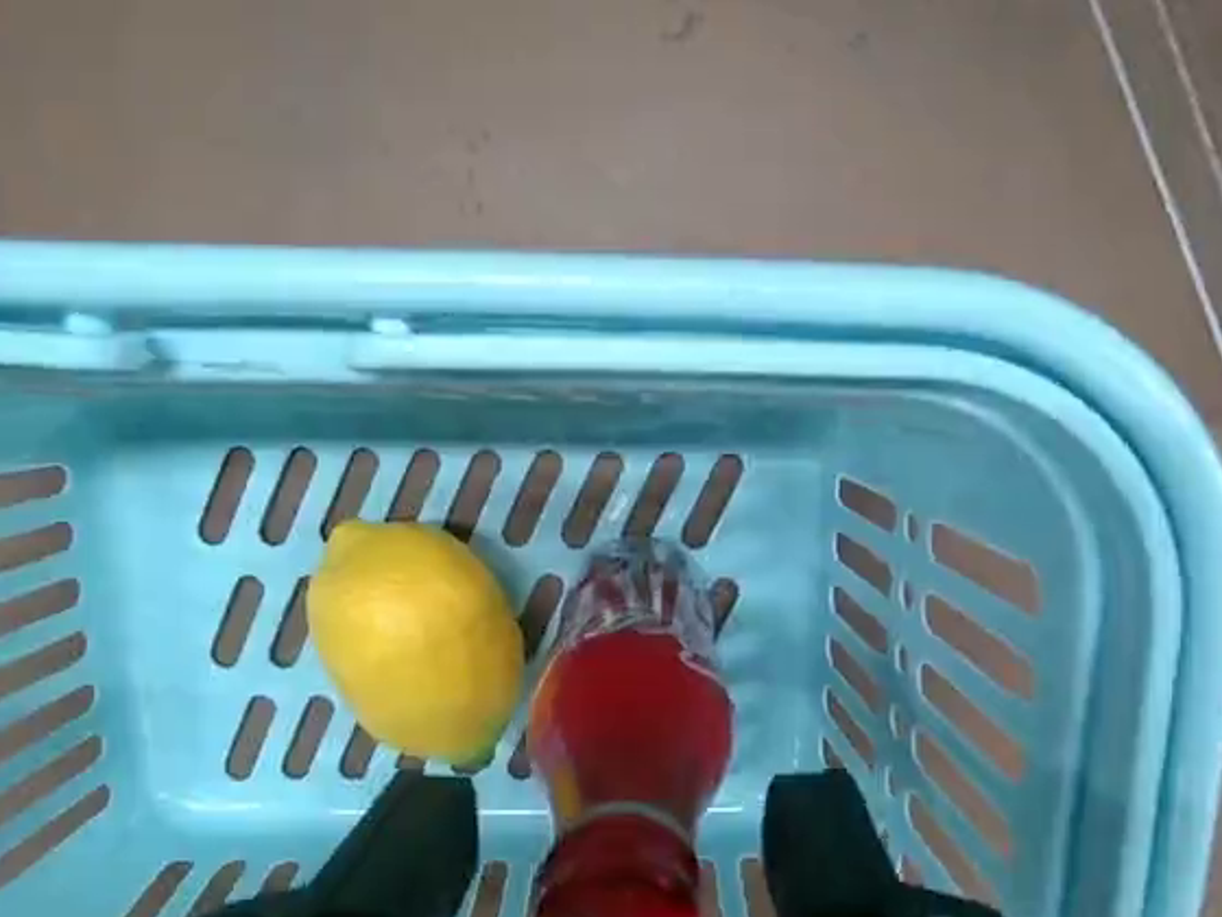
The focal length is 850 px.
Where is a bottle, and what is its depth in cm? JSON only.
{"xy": [631, 708], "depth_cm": 19.1}
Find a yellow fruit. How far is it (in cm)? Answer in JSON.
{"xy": [417, 638], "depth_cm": 25.8}
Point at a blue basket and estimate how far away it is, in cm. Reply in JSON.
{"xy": [961, 514], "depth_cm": 19.8}
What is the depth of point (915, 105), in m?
0.28
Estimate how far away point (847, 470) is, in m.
0.28
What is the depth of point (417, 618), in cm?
25.8
